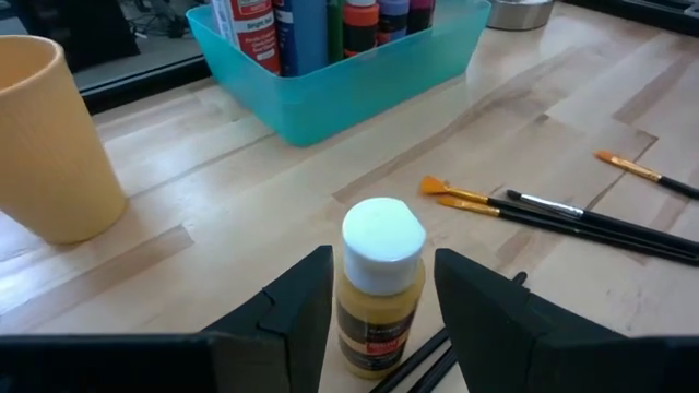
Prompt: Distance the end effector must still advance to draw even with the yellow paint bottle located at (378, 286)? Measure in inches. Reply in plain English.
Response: Roughly 0.4 inches.

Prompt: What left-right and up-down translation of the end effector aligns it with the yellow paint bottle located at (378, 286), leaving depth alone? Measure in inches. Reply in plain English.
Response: Correction is 0.0 inches left and 0.6 inches down.

